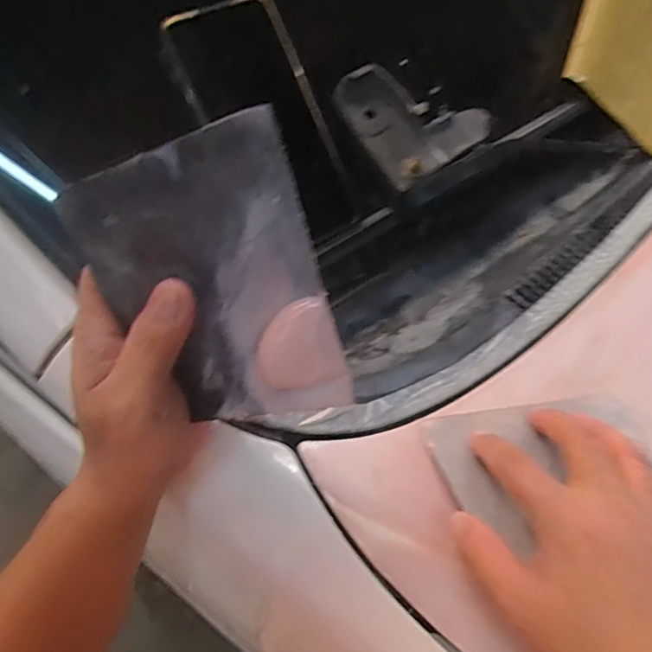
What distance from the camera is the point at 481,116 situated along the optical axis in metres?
0.393

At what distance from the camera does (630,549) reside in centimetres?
22.8

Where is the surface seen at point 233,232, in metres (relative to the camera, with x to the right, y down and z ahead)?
(-0.038, -0.039, 0.211)

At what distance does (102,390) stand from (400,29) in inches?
13.75

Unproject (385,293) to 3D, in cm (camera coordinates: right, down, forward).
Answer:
(4.5, -2.5, 38.6)

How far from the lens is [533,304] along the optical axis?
1.221ft

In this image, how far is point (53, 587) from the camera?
27.3 cm

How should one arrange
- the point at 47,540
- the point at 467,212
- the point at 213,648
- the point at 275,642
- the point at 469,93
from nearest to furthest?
the point at 47,540 → the point at 467,212 → the point at 469,93 → the point at 275,642 → the point at 213,648

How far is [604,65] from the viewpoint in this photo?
42.3cm

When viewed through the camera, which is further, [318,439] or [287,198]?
[318,439]

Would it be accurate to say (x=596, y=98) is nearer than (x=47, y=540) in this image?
No

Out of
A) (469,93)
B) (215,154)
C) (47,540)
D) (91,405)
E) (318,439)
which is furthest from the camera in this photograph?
(469,93)

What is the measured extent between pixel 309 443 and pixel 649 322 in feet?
0.863

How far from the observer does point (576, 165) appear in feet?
1.410

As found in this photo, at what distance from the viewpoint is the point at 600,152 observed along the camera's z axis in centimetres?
43.1

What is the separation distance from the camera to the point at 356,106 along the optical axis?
369mm

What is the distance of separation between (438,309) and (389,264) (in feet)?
0.166

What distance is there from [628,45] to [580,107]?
6.7 centimetres

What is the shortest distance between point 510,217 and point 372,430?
0.714ft

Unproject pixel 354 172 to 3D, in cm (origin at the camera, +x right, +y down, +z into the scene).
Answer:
(2.1, -11.0, 36.3)

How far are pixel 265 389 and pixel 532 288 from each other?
0.228 m

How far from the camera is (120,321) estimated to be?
23.0 cm

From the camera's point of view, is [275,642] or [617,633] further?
[275,642]
